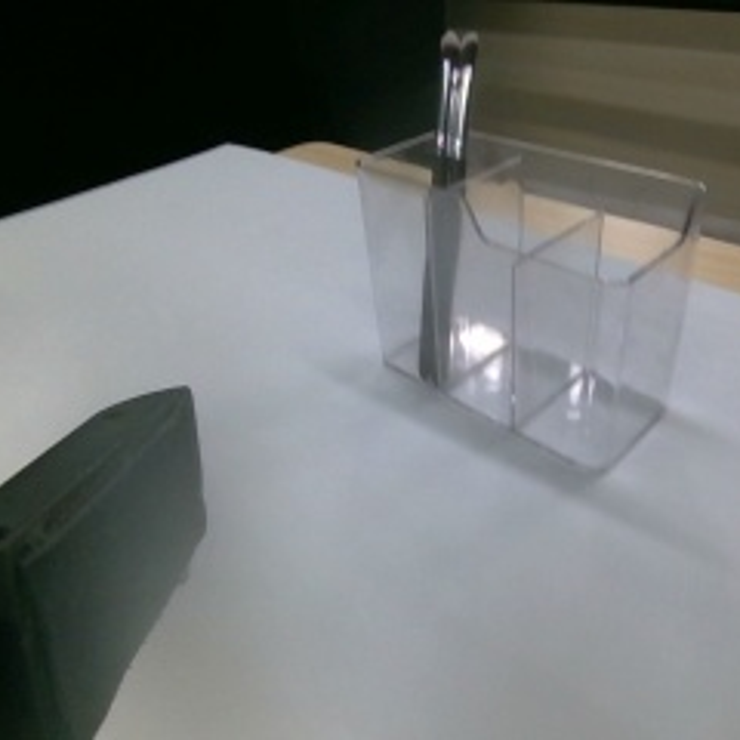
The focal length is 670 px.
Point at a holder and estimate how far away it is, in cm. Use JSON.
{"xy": [534, 309], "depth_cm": 24.1}
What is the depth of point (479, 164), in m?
0.299
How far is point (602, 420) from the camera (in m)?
0.248
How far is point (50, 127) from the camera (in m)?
0.783
